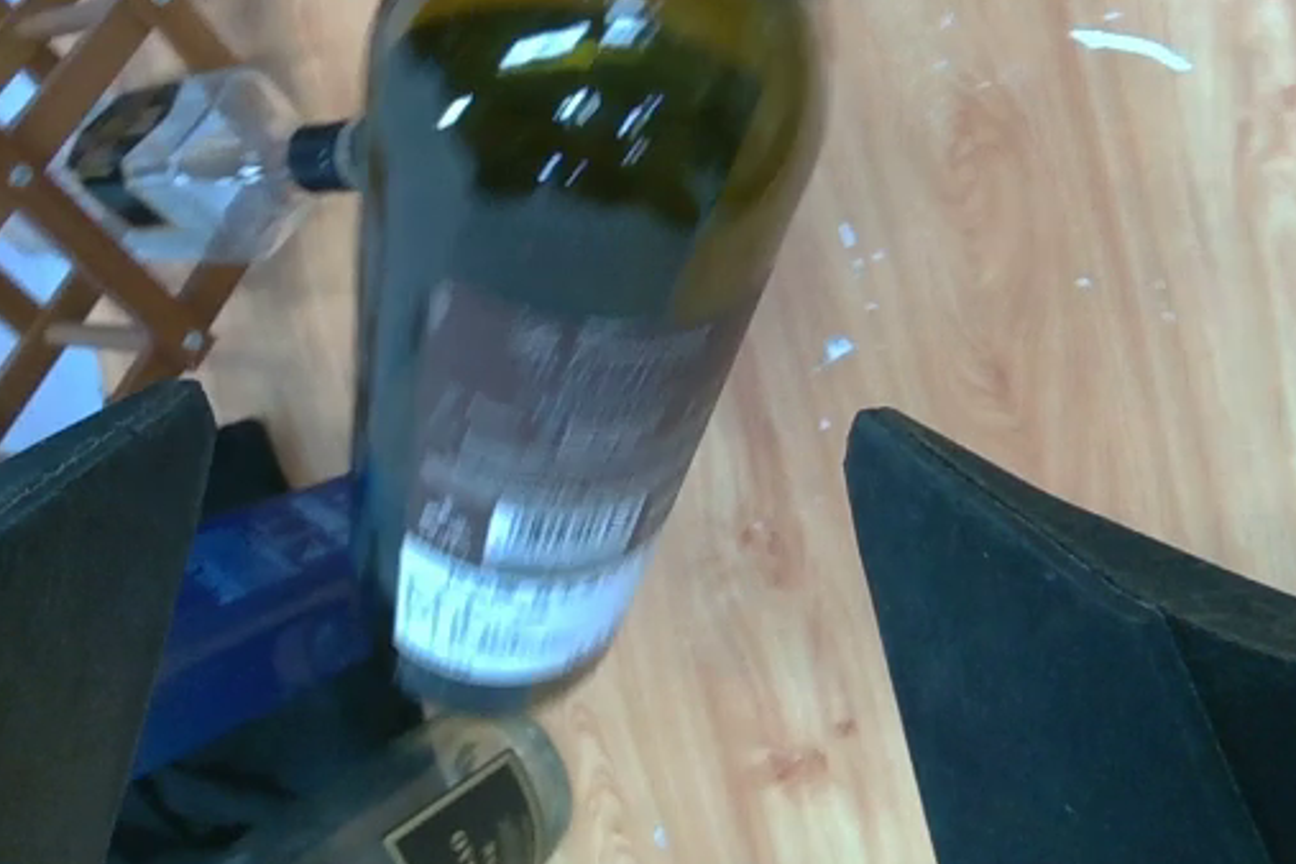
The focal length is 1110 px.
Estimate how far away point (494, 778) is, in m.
0.467
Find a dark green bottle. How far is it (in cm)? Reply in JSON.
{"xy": [589, 134], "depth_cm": 15.6}
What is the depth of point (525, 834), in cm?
46.7
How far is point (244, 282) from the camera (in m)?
0.597
